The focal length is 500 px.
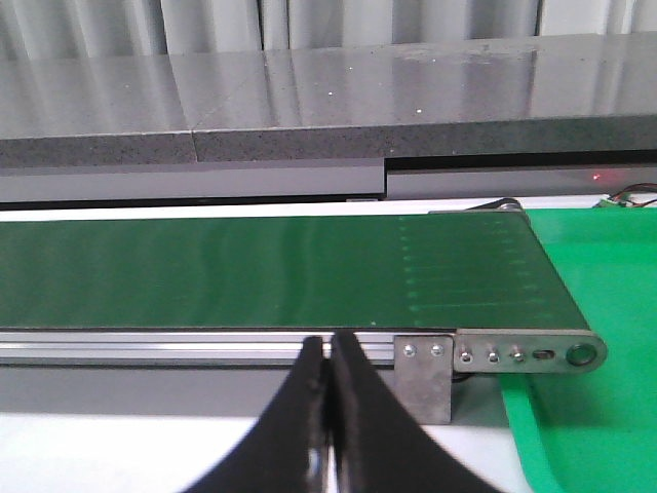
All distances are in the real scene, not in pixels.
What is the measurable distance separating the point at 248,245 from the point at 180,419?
0.424ft

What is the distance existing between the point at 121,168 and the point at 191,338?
0.38 metres

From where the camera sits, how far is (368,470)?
65mm

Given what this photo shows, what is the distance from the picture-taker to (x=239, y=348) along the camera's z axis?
301 millimetres

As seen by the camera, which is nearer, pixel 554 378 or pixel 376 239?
pixel 554 378

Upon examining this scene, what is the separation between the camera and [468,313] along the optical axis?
0.966 ft

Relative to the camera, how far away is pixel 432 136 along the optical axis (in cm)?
54.8

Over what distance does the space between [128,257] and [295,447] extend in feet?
1.12

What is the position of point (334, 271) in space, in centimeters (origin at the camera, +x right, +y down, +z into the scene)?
(0.1, 2.5, 34.5)

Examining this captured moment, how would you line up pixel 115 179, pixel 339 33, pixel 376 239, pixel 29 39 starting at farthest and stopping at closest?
1. pixel 29 39
2. pixel 339 33
3. pixel 115 179
4. pixel 376 239

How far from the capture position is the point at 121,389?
360 mm

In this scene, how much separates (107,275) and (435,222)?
247 millimetres

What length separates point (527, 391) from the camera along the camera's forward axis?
288mm

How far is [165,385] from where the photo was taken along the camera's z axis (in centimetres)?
36.0

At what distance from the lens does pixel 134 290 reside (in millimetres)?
342

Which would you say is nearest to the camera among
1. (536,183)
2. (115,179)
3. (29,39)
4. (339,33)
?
(536,183)

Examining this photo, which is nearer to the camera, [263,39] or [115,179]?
[115,179]

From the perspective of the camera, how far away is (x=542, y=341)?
275 mm

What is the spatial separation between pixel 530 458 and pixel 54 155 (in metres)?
0.58

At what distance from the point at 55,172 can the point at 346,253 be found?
43.8 centimetres

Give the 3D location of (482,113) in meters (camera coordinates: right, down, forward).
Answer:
(0.167, -0.136, 0.561)

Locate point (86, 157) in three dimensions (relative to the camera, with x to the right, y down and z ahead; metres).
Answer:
(-0.287, -0.091, 0.592)
